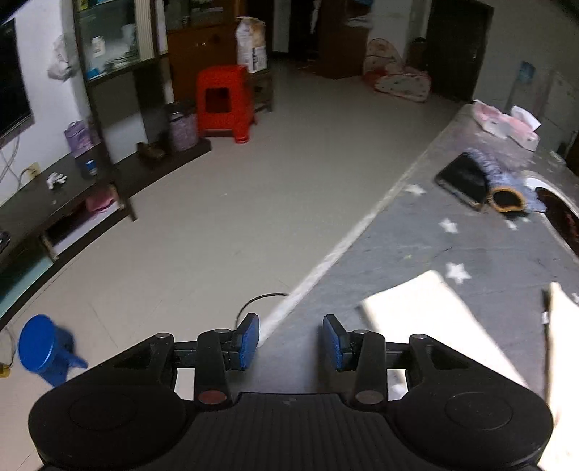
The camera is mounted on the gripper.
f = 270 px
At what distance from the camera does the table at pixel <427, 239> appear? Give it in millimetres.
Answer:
242 millimeters or so.
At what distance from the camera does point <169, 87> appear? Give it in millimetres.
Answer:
1344 millimeters or so.
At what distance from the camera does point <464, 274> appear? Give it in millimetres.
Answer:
216 millimeters or so.
